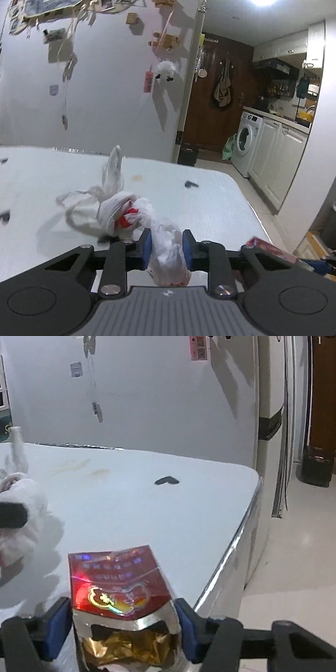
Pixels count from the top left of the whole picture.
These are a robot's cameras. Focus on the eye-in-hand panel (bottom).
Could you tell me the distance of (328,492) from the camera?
6.659 feet

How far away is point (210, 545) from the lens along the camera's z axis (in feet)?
0.778

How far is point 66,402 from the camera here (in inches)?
44.73

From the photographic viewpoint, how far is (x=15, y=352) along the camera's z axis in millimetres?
1125

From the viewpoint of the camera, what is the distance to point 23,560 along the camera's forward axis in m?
0.227

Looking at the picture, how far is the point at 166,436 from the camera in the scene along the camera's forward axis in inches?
40.07

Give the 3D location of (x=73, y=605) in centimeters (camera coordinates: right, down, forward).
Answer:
(-4.1, 4.4, 12.3)

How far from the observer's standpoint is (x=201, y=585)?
19.7 cm

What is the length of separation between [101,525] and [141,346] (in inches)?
32.59

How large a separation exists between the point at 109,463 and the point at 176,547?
0.221m

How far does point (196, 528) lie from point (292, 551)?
134.8 cm

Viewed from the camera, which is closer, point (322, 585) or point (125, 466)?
point (125, 466)

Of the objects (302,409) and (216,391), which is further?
(302,409)

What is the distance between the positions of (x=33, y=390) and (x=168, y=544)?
124.0 centimetres

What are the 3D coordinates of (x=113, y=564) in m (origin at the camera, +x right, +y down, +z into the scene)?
(-0.028, 0.031, 0.152)

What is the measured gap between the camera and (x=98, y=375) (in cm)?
101.9

